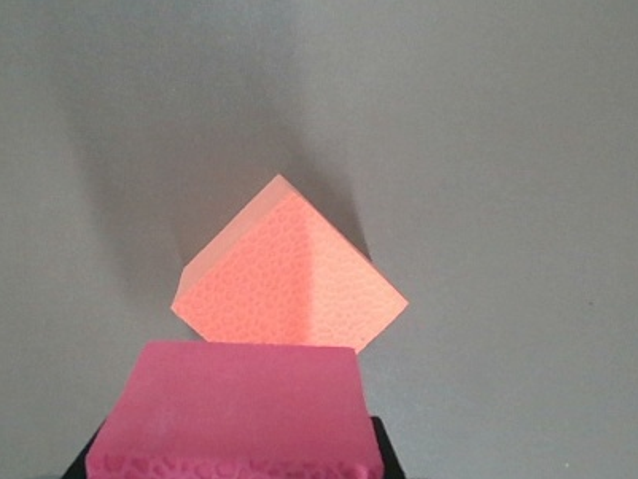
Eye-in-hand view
Say the depth of the orange cube located at (287, 279).
A: 56.7 cm
B: 21.4 cm
C: 34.8 cm
D: 92.3 cm
Answer: B
What's the depth of the red cube located at (229, 476) in this frame?
A: 11.6 cm
B: 5.5 cm
Answer: A
Depth of the spot at (171, 89) from the viewer?
A: 91.5 cm
B: 48.4 cm
C: 25.6 cm
Answer: C
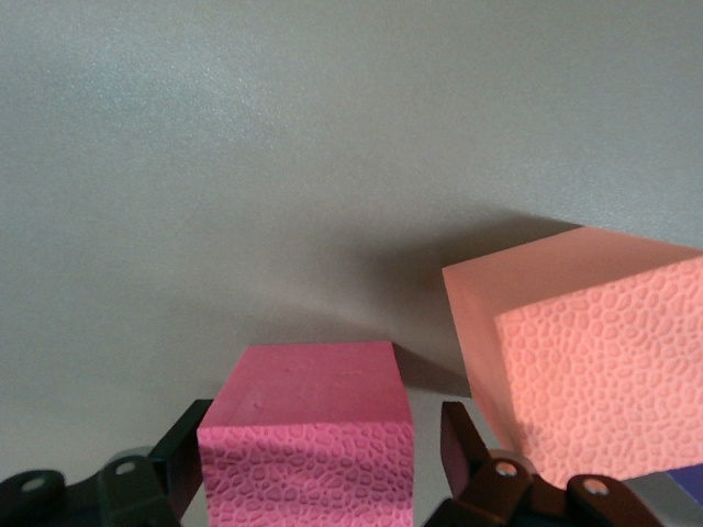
Say the depth of the spot at (631, 168).
A: 7.5 cm
B: 11.1 cm
C: 24.1 cm
D: 16.3 cm
Answer: D
What's the depth of the red cube located at (308, 433) in this frame?
A: 11.7 cm
B: 20.5 cm
Answer: A
Depth of the spot at (90, 57) from the viewer?
A: 84.8 cm
B: 47.9 cm
C: 27.1 cm
D: 15.3 cm
Answer: D
